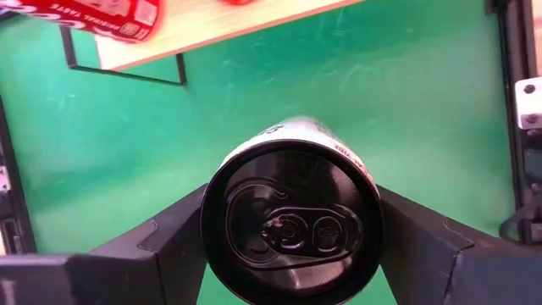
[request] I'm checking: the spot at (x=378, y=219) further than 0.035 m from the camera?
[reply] yes
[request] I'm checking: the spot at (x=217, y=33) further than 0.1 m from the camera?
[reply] yes
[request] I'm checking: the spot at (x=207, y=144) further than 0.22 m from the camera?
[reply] yes
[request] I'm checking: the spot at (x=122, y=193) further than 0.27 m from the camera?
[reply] yes
